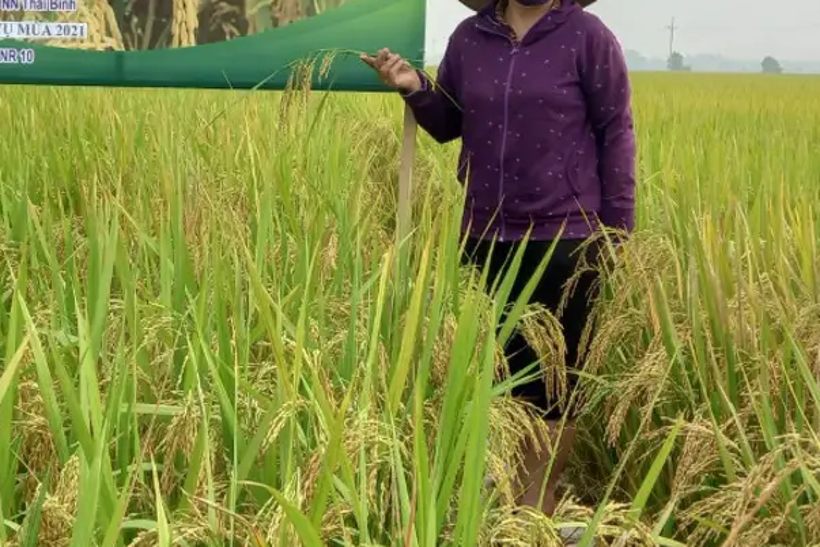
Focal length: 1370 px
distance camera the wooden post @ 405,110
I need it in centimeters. 360cm.
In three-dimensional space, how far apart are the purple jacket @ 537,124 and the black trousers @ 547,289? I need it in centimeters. Just about 46cm.
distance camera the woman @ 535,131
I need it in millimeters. The camera is 3301mm from the woman @ 535,131.
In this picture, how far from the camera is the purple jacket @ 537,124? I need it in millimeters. 3296mm from the camera.
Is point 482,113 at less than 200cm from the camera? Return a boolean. False
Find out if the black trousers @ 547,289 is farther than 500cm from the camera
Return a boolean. False
